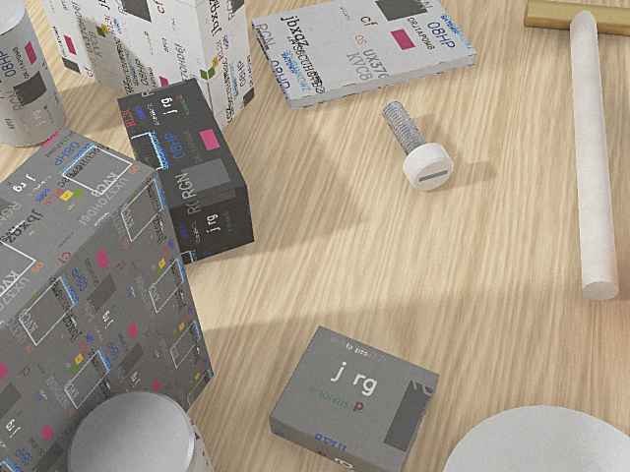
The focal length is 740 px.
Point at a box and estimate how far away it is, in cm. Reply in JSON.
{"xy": [190, 167], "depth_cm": 54.5}
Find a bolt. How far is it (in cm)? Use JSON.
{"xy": [422, 156], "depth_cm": 59.3}
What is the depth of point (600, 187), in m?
0.585
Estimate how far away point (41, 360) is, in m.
0.329
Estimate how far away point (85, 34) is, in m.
0.664
